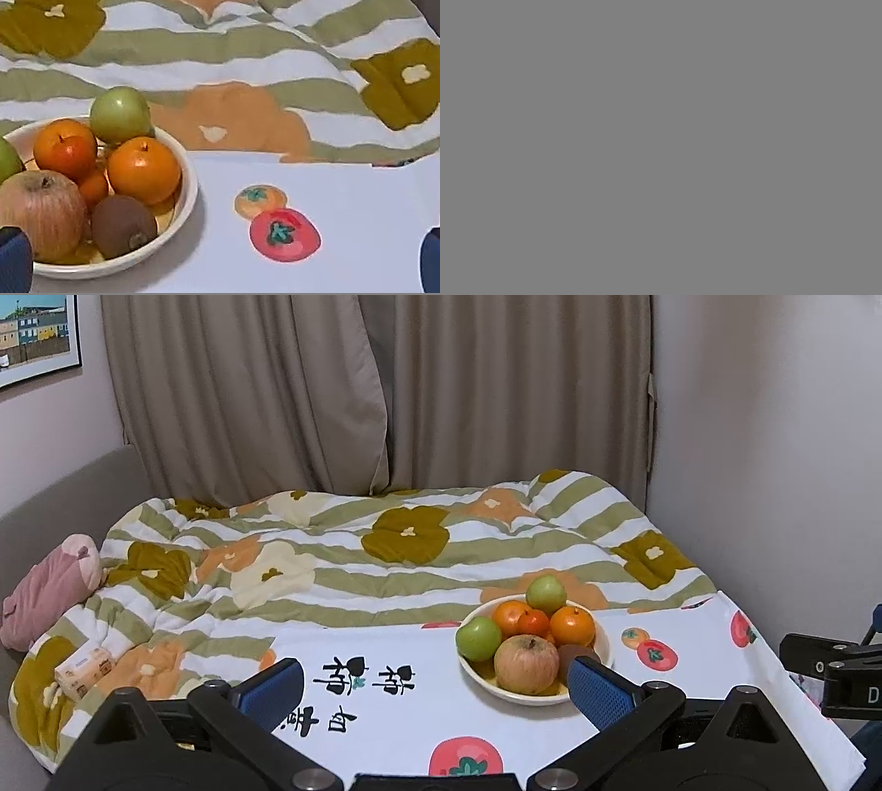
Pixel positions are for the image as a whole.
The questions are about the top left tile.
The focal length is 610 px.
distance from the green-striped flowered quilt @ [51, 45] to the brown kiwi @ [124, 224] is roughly 28.3 in
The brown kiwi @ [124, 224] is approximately 2.0 in in width.
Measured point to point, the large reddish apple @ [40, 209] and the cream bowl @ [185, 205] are 4.6 in apart.
